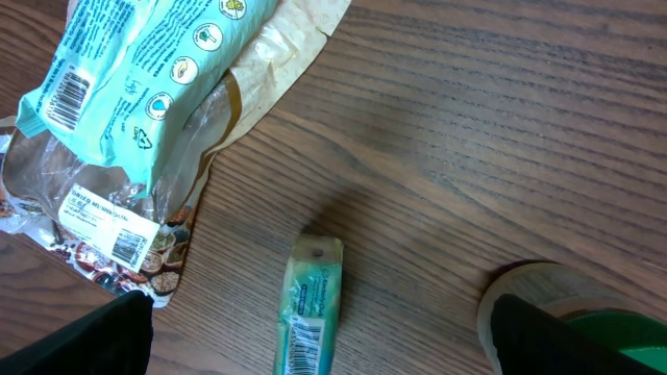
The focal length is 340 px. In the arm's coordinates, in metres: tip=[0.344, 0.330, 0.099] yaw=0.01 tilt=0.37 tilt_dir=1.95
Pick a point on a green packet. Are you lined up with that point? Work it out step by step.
Green packet: at (314, 272)
Spot straight below the gripper: (356, 229)
Offset right in the image ≈ -0.015 m
Offset up in the image ≈ -0.009 m
Image right, in the arm's axes = (cos(yaw), sin(yaw)) = (cos(0.01), sin(0.01)) = (1.000, 0.010)
Image up, in the arm's axes = (-sin(yaw), cos(yaw)) = (-0.010, 1.000)
Move = offset right × image right + offset up × image up = -0.015 × (1.000, 0.010) + (-0.009) × (-0.010, 1.000) = (-0.015, -0.009) m
Goal = tip + move = (0.344, 0.330) + (-0.015, -0.009) = (0.329, 0.321) m
Length of the move = √((-0.015)² + (-0.009)²) = 0.017 m
Lined up (within 0.02 m)? 0.017 < 0.02, so yes
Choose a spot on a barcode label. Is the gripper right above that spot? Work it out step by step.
Barcode label: at (306, 333)
Spot straight below the gripper: (356, 229)
Offset right in the image ≈ -0.017 m
Offset up in the image ≈ -0.037 m
Image right, in the arm's axes = (cos(yaw), sin(yaw)) = (cos(0.01), sin(0.01)) = (1.000, 0.010)
Image up, in the arm's axes = (-sin(yaw), cos(yaw)) = (-0.010, 1.000)
Move = offset right × image right + offset up × image up = -0.017 × (1.000, 0.010) + (-0.037) × (-0.010, 1.000) = (-0.017, -0.037) m
Goal = tip + move = (0.344, 0.330) + (-0.017, -0.037) = (0.327, 0.293) m
Length of the move = √((-0.017)² + (-0.037)²) = 0.041 m
Lined up (within 0.02 m)? 0.041 ≥ 0.02, so no
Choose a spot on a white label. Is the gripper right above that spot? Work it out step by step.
White label: at (115, 230)
Spot straight below the gripper: (356, 229)
Offset right in the image ≈ -0.129 m
Offset up in the image ≈ 0.002 m
Image right, in the arm's axes = (cos(yaw), sin(yaw)) = (cos(0.01), sin(0.01)) = (1.000, 0.010)
Image up, in the arm's axes = (-sin(yaw), cos(yaw)) = (-0.010, 1.000)
Move = offset right × image right + offset up × image up = -0.129 × (1.000, 0.010) + 0.002 × (-0.010, 1.000) = (-0.129, 0.001) m
Goal = tip + move = (0.344, 0.330) + (-0.129, 0.001) = (0.215, 0.331) m
Length of the move = √((-0.129)² + 0.001²) = 0.129 m
Lined up (within 0.02 m)? 0.129 ≥ 0.02, so no
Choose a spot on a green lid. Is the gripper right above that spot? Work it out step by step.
Green lid: at (626, 331)
Spot straight below the gripper: (356, 229)
Offset right in the image ≈ 0.093 m
Offset up in the image ≈ -0.012 m
Image right, in the arm's axes = (cos(yaw), sin(yaw)) = (cos(0.01), sin(0.01)) = (1.000, 0.010)
Image up, in the arm's axes = (-sin(yaw), cos(yaw)) = (-0.010, 1.000)
Move = offset right × image right + offset up × image up = 0.093 × (1.000, 0.010) + (-0.012) × (-0.010, 1.000) = (0.093, -0.011) m
Goal = tip + move = (0.344, 0.330) + (0.093, -0.011) = (0.437, 0.319) m
Length of the move = √(0.093² + (-0.011)²) = 0.094 m
Lined up (within 0.02 m)? 0.094 ≥ 0.02, so no
